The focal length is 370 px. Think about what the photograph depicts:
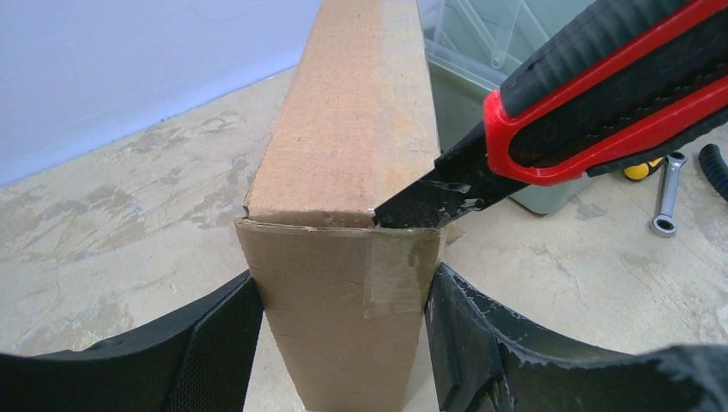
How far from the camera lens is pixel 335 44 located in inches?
7.23

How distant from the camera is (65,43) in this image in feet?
1.30

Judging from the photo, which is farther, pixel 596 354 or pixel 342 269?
pixel 342 269

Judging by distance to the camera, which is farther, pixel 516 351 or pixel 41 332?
pixel 41 332

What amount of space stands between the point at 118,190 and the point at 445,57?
0.35 metres

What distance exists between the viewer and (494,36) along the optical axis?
0.28 meters

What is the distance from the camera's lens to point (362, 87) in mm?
152

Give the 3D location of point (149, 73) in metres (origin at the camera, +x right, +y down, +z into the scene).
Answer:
(-0.283, -0.175, 0.469)

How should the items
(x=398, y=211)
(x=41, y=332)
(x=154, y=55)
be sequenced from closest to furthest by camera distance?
1. (x=398, y=211)
2. (x=41, y=332)
3. (x=154, y=55)

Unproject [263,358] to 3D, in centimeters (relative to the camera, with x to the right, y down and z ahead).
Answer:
(-7.5, 10.5, 25.9)

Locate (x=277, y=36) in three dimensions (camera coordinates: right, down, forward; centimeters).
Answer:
(-14.3, -26.9, 57.1)

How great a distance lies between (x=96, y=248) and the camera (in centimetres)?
32.9

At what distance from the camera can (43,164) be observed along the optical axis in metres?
0.43

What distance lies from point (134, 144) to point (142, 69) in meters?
0.10

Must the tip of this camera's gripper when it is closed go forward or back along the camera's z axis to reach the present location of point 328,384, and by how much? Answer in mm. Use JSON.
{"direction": "forward", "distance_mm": 31}

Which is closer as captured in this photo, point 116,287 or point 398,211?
point 398,211

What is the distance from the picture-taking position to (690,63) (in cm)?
6.3

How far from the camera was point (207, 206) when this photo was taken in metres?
0.36

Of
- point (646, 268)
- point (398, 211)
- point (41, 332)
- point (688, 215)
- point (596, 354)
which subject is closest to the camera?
point (596, 354)

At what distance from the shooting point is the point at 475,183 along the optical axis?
9.2 centimetres

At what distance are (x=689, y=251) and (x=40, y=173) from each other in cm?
65.0

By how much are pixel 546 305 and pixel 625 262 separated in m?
0.09

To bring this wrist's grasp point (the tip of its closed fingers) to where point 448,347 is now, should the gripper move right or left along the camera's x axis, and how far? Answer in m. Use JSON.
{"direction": "right", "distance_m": 0.034}

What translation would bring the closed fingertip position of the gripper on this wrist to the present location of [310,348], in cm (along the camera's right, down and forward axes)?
(-1.7, 3.4, 0.6)

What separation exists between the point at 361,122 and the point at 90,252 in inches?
12.58

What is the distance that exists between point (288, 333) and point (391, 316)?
4.3 centimetres

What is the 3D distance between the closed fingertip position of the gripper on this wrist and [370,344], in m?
0.03
